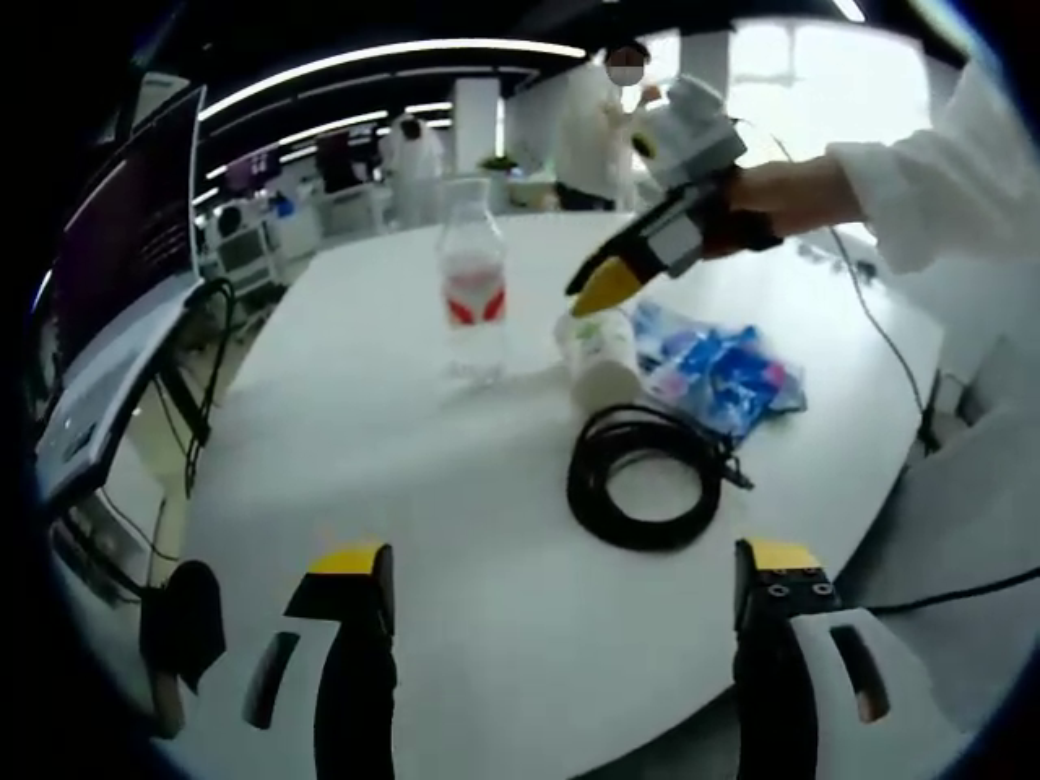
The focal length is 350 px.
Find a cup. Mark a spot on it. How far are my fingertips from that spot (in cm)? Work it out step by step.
Where the fingertips would meet: pixel (546, 533), depth ≈ 12.4 cm
Cup: pixel (602, 356), depth ≈ 24.9 cm
Forward = object depth − fingertip depth = 24.9 − 12.4 = 12.5 cm
Right of the fingertips ≈ 3.8 cm
Down from the fingertips ≈ -8.2 cm
Total distance = √(forward² + right² + down²) = √(12.5² + 3.8² + (-8.2)²) = 15.4 cm
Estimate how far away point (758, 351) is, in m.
0.307
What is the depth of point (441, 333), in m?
0.382
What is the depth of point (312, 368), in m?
0.328
